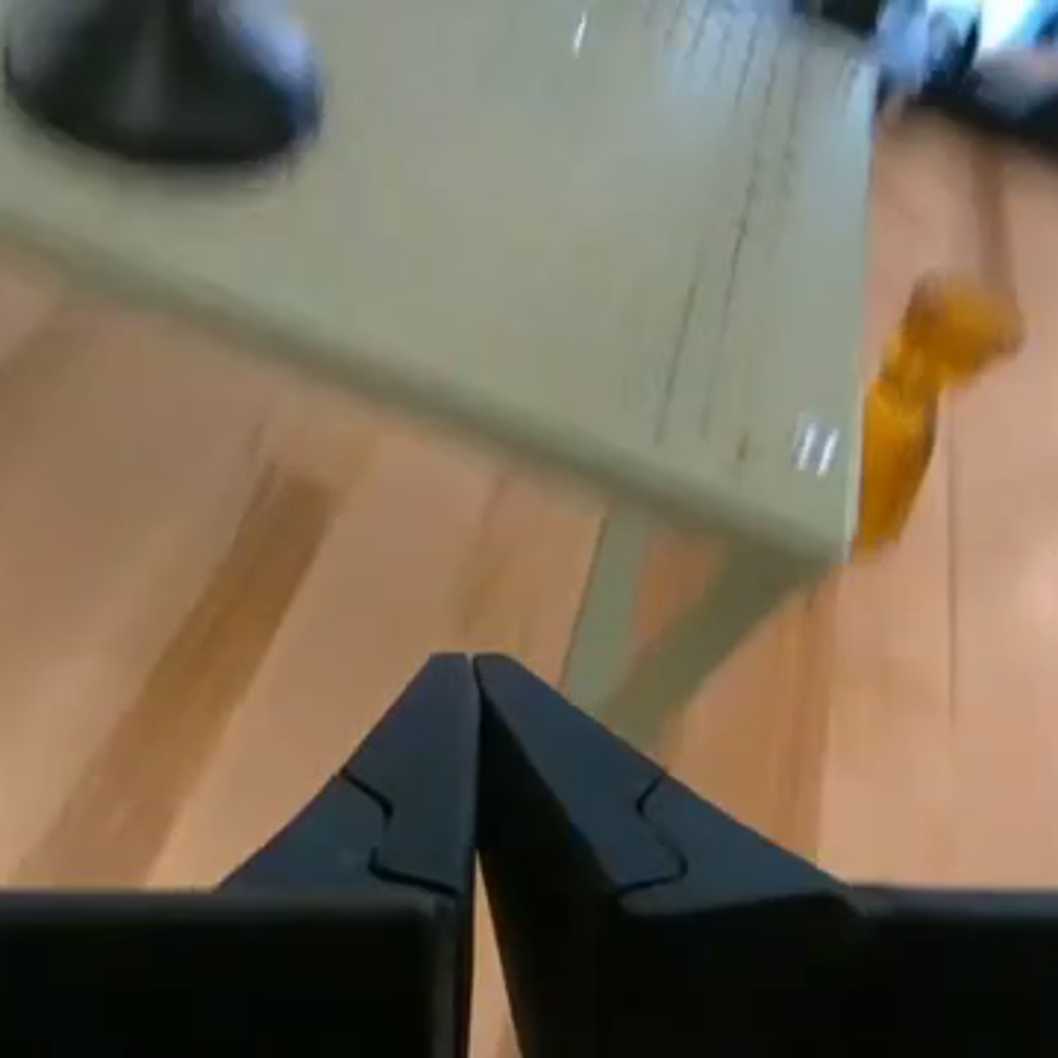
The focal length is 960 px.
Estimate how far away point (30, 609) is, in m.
0.291
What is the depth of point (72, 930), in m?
0.035
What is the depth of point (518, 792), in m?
0.079
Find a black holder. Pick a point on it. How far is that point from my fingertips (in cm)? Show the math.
Where the fingertips would meet: pixel (476, 705), depth: about 11.0 cm
Black holder: pixel (168, 83), depth: about 19.7 cm
Ahead = object depth - fingertip depth = 19.7 - 11.0 = 8.7 cm
Right of the fingertips: about -5.6 cm
Down from the fingertips: about -11.4 cm
Total distance = sqrt(ahead^2 + right^2 + down^2) = sqrt(8.7^2 + (-5.6)^2 + (-11.4)^2) = 15.4 cm
